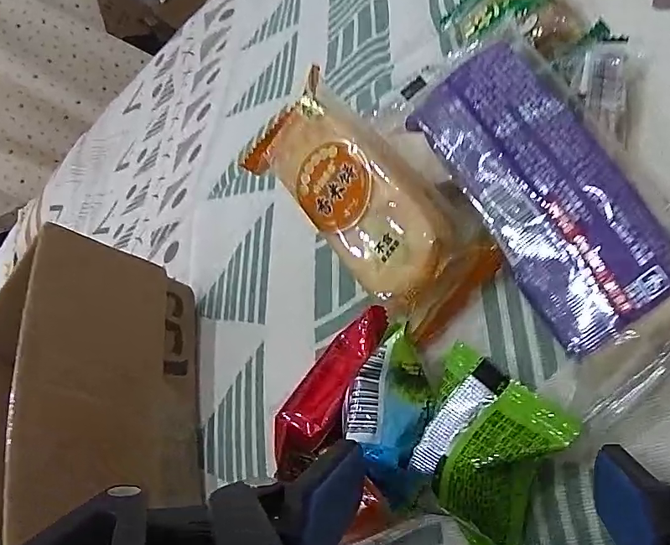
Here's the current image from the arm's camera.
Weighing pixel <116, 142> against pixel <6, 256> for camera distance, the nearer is pixel <116, 142>.
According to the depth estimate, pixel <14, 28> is 85.7 cm from the camera.
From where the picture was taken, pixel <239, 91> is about 44.8 cm away.
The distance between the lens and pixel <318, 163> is 21.1 cm.
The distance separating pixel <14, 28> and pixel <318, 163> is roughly 90.4 cm.
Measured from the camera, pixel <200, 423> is 30.2 cm away.
